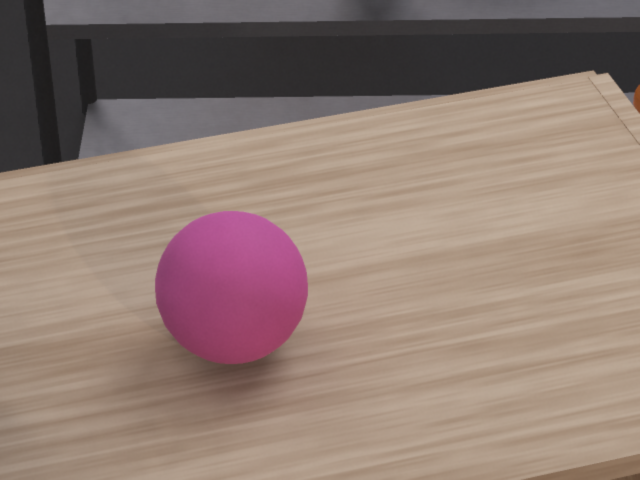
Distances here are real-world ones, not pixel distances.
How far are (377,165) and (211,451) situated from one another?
0.132 m

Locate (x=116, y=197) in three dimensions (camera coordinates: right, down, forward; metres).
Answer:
(-0.060, -0.013, 0.574)

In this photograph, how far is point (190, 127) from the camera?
2.337 meters

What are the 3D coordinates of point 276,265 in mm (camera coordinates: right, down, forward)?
(-11, 6, 492)

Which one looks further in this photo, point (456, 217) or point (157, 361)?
point (456, 217)

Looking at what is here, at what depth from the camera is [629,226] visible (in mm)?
559

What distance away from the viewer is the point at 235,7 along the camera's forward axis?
2.002m

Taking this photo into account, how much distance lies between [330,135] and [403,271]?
0.072 m

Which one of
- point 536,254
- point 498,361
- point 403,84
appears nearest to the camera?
point 498,361

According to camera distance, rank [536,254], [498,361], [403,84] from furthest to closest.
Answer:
[403,84] → [536,254] → [498,361]

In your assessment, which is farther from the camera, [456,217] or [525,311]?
[456,217]

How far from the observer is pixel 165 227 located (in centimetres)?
56.2

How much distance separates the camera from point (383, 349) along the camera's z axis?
1.694 ft

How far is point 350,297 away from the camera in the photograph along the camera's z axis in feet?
1.753

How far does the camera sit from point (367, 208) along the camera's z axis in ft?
1.863

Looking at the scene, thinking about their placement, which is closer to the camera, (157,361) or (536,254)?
(157,361)

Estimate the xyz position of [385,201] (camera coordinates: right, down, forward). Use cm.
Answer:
(1.9, -1.1, 57.0)

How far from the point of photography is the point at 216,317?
48.8 cm

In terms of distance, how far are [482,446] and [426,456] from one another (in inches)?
0.57

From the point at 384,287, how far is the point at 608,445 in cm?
8.4

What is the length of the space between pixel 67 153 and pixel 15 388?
1840mm

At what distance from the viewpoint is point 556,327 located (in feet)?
1.714

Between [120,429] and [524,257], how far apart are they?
12.9 cm
